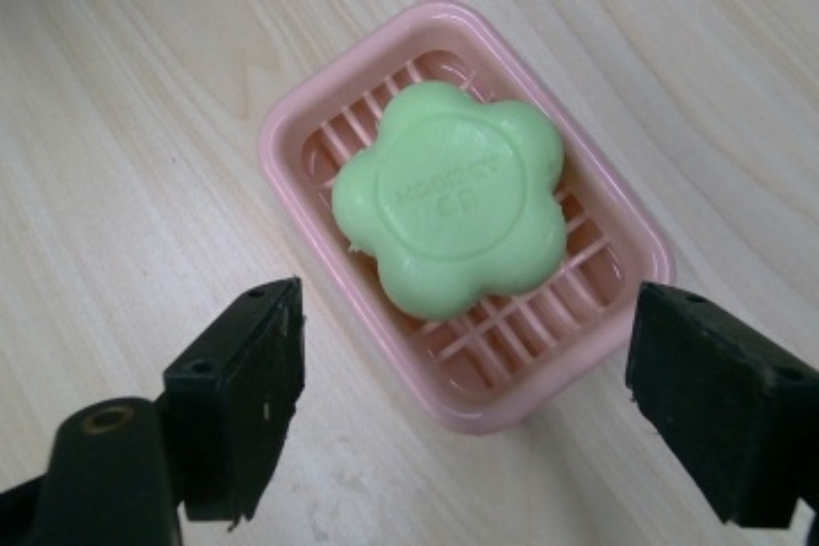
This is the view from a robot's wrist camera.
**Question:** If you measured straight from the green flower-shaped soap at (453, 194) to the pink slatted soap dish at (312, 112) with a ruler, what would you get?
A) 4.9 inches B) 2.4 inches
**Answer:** B

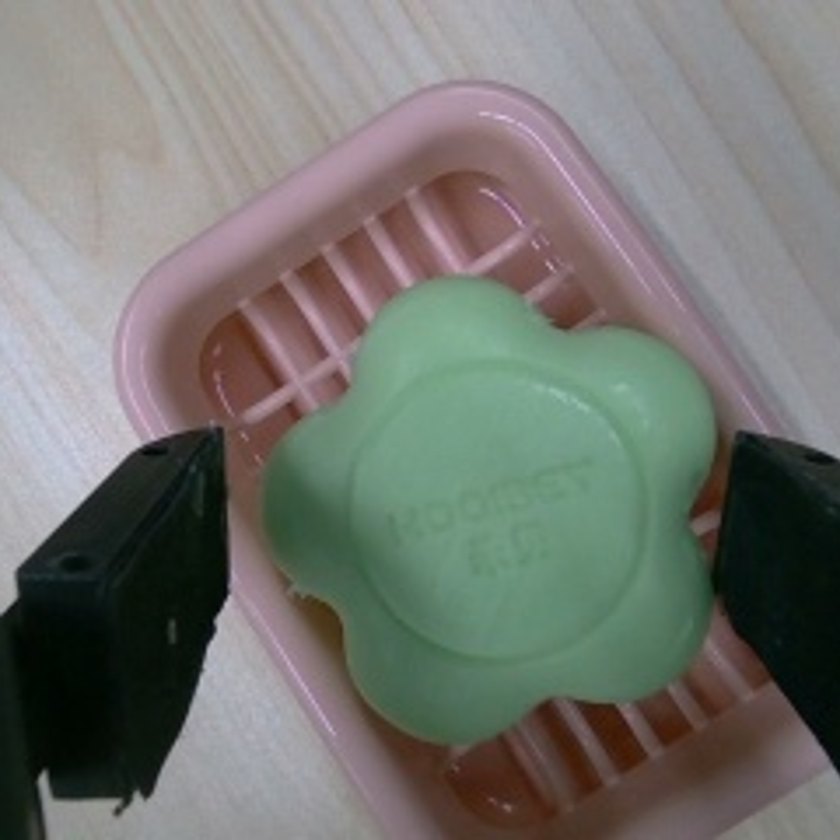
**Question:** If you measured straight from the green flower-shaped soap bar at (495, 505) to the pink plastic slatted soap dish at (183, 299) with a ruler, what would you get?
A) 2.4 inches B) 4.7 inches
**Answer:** A

